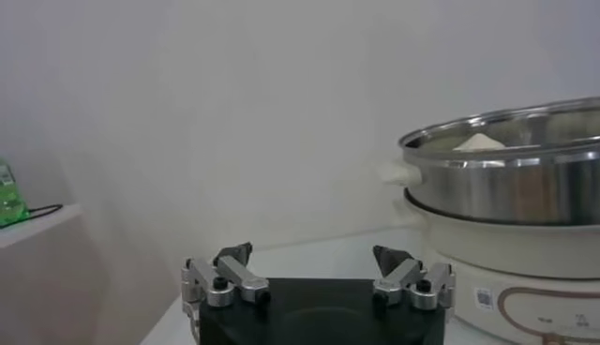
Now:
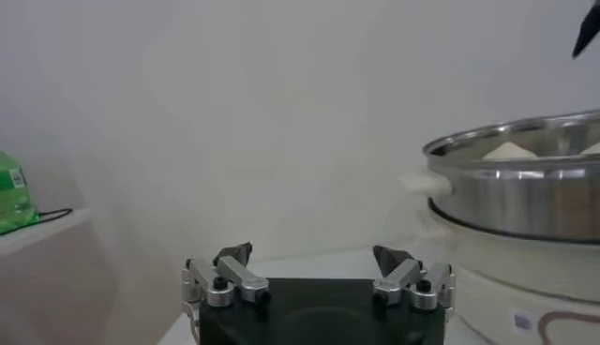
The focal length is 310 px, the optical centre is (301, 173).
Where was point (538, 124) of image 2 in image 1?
[506, 116]
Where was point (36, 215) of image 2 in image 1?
[25, 211]
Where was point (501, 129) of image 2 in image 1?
[472, 121]
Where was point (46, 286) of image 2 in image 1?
[38, 281]
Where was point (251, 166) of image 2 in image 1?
[238, 159]
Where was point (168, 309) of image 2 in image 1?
[160, 301]
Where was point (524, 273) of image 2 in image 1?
[486, 254]
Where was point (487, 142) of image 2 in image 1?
[459, 134]
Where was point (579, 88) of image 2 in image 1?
[549, 81]
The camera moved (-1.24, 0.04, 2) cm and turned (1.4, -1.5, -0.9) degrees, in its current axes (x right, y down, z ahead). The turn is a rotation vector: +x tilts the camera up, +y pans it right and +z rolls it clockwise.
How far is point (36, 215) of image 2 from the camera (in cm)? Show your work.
In image 1: (25, 211)
Lens distortion: small
Corrected for the turn = (25, 211) rotated by (-1.4, 1.5, 0.9) degrees = (38, 214)
Shift in x = 38 - 36 = 2 px, too small to triangulate
Depth ~ 57.3 cm
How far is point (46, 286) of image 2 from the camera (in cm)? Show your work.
In image 1: (38, 281)
Lens distortion: small
Corrected for the turn = (38, 281) rotated by (-1.4, 1.5, 0.9) degrees = (48, 283)
Shift in y = 283 - 286 = -3 px, too small to triangulate
Depth ~ 82.8 cm
